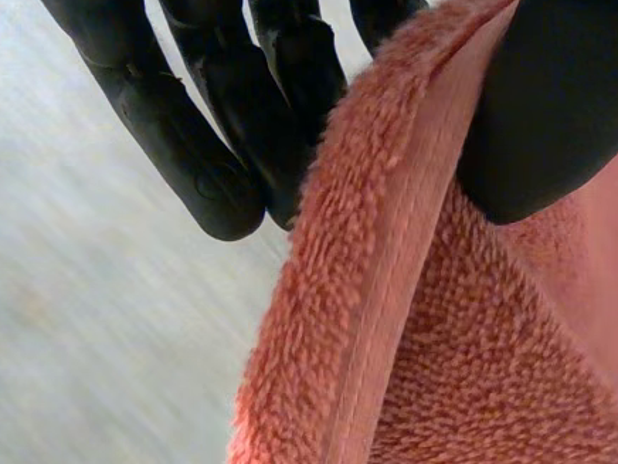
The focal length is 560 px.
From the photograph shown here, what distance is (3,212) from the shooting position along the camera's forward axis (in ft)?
2.025

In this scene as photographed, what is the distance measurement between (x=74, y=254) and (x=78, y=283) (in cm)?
3.1

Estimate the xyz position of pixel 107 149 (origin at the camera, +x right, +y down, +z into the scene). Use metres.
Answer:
(-0.223, -0.091, 0.642)

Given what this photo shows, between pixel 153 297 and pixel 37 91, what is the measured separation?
0.256 m

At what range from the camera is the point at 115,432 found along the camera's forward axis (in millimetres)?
620

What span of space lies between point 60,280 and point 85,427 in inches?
6.30

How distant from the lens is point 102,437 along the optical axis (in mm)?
617

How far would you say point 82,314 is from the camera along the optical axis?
0.623 meters

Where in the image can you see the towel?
(475, 433)

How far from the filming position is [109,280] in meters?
0.632

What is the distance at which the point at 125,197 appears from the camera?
642 millimetres

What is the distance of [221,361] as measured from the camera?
0.648 m

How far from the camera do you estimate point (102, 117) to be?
64.3 cm

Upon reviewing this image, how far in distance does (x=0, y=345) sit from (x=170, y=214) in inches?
8.57

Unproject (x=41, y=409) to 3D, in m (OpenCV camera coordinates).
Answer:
(-0.279, 0.186, 0.607)
